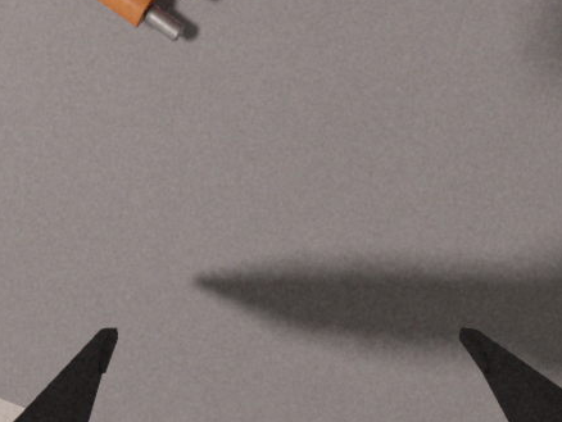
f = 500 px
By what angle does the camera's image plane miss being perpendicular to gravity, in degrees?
29
